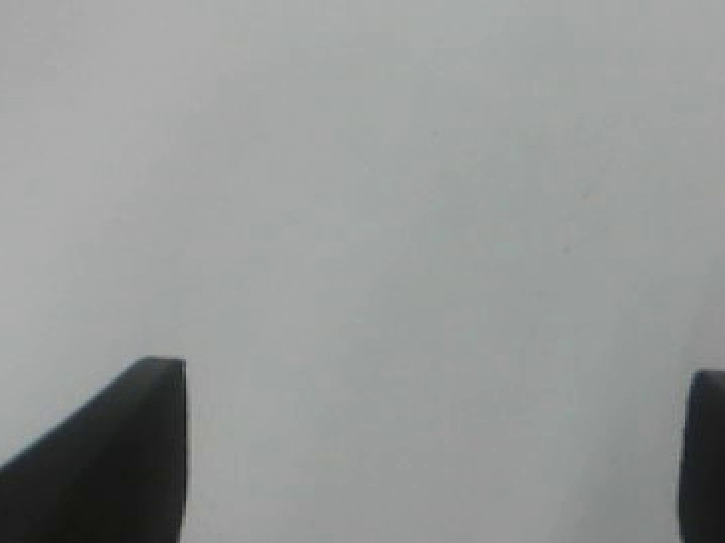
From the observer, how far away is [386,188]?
345 millimetres

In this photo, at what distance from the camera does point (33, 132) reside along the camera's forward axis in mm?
373

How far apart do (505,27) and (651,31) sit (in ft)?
0.173

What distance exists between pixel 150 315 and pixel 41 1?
0.134 meters

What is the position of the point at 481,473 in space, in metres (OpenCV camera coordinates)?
(0.036, 0.061, 0.312)

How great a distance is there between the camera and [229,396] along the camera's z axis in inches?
13.21

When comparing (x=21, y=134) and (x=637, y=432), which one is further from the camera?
(x=21, y=134)

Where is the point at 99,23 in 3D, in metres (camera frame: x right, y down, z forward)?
(-0.098, -0.093, 0.380)

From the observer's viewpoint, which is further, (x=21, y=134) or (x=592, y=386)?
(x=21, y=134)

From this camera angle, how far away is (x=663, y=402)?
311 millimetres

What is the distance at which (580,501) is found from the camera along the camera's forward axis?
1.003 ft

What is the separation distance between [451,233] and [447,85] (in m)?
0.056

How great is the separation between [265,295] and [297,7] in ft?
0.360

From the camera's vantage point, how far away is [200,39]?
0.371 meters

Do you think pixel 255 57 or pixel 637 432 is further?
pixel 255 57

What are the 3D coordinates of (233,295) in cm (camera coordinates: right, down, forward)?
(-4.3, 0.8, 34.5)

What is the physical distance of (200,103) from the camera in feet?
1.194

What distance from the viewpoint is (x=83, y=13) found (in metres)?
0.382

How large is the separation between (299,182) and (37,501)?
10.63 inches

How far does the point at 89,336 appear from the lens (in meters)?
0.350

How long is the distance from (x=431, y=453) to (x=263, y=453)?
0.174 feet
